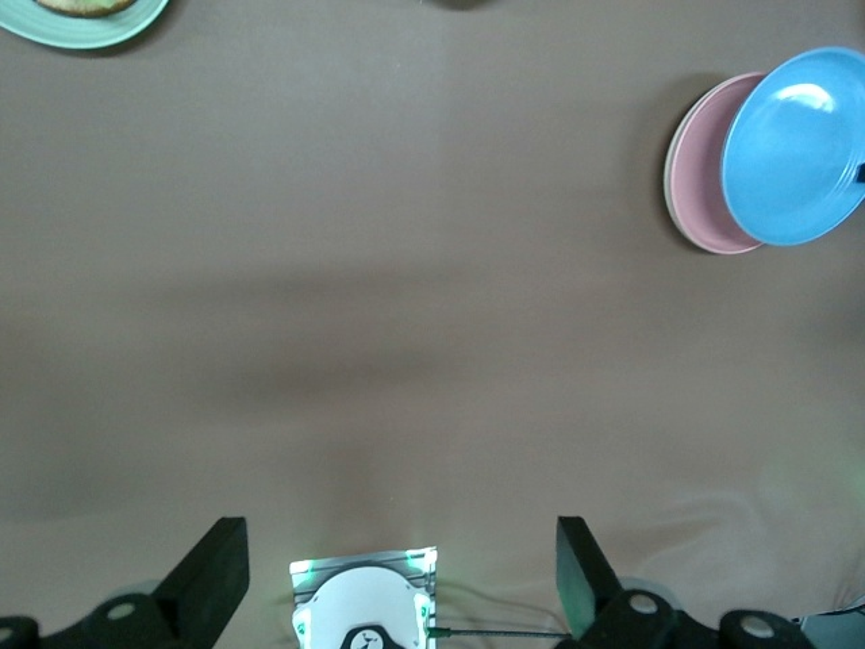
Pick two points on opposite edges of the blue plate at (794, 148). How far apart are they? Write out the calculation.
True span ≈ 20.2 cm
Edge pixels: (793, 58), (793, 244)
Span in the image = 244 - 58 = 186 px
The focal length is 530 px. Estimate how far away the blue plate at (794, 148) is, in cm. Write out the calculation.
Distance = focal length * true span / span in the image = 530 * 20.2 / 186 = 57.6 cm
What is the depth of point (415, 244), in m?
0.575
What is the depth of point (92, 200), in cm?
50.1
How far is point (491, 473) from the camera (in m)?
0.695
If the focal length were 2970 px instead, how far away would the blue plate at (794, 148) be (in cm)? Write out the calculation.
Distance = focal length * true span / span in the image = 2970 * 20.2 / 186 = 322.5 cm
